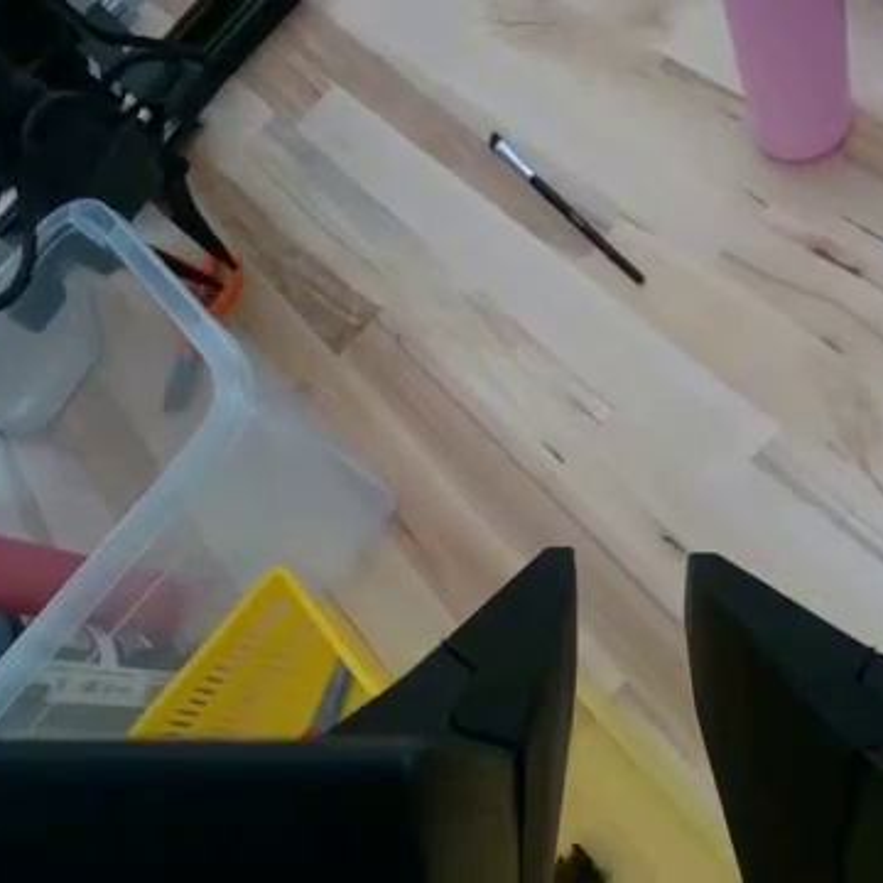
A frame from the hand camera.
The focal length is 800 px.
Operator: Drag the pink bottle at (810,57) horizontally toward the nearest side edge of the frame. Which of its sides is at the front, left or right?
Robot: right
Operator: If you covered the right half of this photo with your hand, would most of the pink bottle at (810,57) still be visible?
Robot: no
